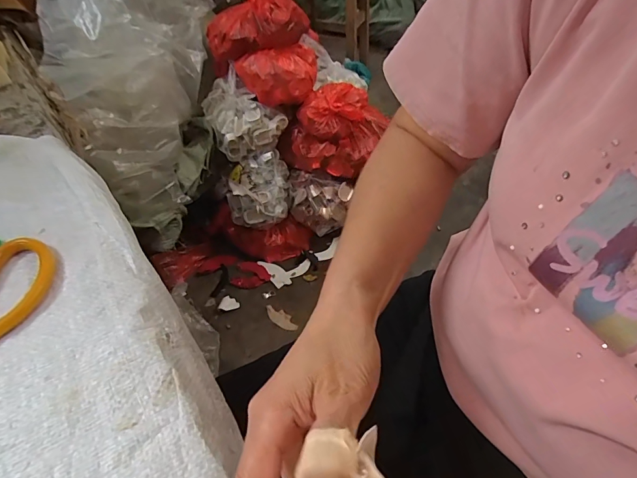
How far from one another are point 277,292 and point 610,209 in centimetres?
100.0

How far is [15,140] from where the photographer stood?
0.385 m

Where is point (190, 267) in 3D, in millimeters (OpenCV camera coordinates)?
(-369, 83, 1152)

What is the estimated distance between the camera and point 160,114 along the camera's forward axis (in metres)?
0.914

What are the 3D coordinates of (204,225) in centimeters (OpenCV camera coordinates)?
(-34.8, -4.1, 121.3)

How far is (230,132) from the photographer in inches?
40.79

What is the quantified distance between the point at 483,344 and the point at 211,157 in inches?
38.57

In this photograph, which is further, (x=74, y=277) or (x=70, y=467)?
(x=74, y=277)

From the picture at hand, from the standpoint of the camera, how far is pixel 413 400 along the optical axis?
1.127 ft

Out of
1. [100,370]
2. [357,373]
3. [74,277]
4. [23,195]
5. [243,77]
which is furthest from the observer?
[243,77]

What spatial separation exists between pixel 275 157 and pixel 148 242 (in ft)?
1.351

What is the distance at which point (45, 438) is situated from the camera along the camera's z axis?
0.224 m

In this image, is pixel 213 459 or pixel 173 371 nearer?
pixel 213 459

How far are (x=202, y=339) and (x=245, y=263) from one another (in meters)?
0.310

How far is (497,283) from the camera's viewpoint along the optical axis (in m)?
0.240

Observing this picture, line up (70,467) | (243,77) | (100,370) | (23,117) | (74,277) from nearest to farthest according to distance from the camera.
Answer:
(70,467) → (100,370) → (74,277) → (23,117) → (243,77)

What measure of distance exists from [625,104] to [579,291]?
87 mm

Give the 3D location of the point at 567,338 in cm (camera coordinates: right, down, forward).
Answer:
(13.9, 5.6, 20.5)

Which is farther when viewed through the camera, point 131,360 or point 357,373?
point 131,360

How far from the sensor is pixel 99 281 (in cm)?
29.3

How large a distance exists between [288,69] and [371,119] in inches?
11.05

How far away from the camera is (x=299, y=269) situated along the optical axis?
1169 millimetres

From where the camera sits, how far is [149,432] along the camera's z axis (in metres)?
0.224
